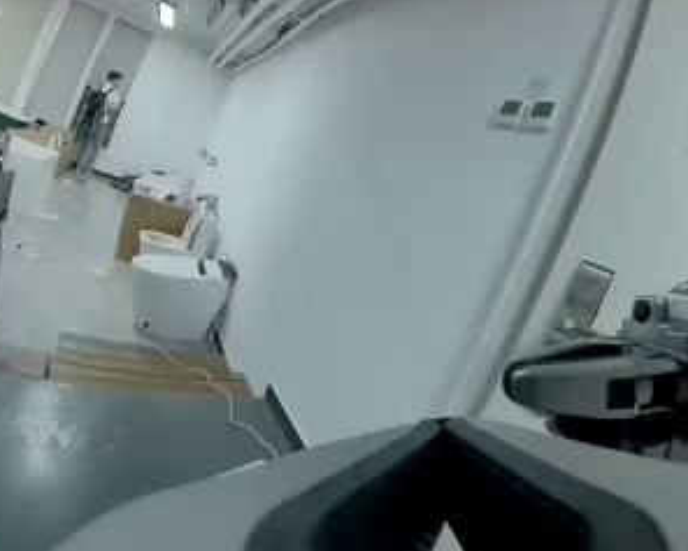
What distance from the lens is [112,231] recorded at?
365.2 cm

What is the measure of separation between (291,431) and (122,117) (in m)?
5.240

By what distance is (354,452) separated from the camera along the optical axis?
3.70 inches

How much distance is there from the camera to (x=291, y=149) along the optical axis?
2205mm

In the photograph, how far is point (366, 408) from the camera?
3.860 feet

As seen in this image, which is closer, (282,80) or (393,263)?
(393,263)

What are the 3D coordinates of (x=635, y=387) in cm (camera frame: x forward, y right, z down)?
(16.5, 17.4, 7.5)

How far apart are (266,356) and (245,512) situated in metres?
1.892

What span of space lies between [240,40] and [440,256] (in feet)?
13.214

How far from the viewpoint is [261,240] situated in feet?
7.412

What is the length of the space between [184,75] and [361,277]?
5.096 m

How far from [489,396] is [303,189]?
148.1 centimetres

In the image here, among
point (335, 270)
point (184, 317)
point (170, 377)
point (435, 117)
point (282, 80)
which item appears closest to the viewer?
point (435, 117)

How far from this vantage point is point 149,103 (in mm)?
4683

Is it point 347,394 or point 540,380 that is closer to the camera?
point 540,380

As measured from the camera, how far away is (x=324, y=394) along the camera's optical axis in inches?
54.69

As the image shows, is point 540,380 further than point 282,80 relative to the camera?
No

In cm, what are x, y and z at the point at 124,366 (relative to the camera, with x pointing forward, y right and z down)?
(177.9, -115.9, 47.8)

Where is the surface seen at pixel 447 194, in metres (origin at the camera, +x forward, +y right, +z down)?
(1.033, 0.316, -0.254)

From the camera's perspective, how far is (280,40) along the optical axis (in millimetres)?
3096

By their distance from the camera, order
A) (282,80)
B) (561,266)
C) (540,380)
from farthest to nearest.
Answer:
(282,80) → (561,266) → (540,380)

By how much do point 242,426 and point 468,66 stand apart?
1.725 metres

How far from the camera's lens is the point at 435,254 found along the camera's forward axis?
1.031m
